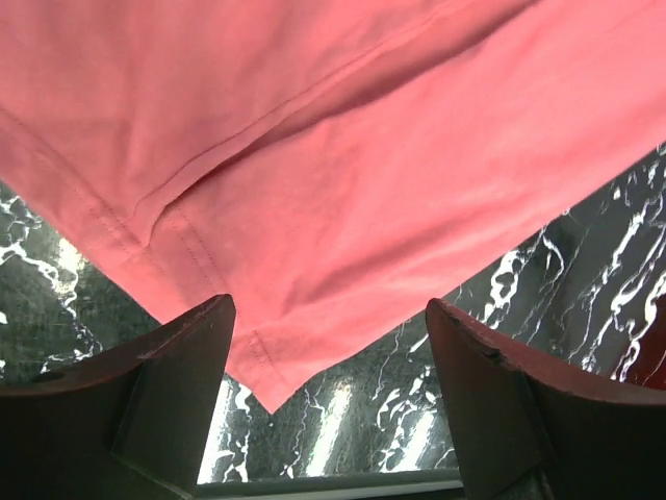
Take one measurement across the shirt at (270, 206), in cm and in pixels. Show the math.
True span ≈ 29.1 cm
Edge pixels: (29, 206), (571, 206)
Apparent span = 571 - 29 = 542 px
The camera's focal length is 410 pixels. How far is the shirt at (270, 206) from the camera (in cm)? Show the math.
Depth = focal length · true span / apparent span = 410 · 29.1 / 542 = 22.0 cm
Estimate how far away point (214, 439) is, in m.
0.258
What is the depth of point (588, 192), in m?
0.254
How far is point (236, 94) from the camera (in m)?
0.173
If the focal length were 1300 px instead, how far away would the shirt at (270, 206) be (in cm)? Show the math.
Depth = focal length · true span / apparent span = 1300 · 29.1 / 542 = 69.8 cm
